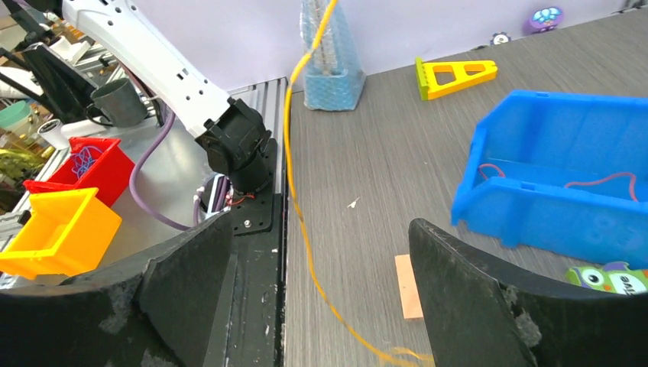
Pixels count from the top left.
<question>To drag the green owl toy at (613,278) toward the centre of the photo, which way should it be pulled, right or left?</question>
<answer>left</answer>
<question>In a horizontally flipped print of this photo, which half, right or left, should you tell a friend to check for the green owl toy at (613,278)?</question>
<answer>left</answer>
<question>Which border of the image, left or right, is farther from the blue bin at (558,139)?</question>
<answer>left</answer>
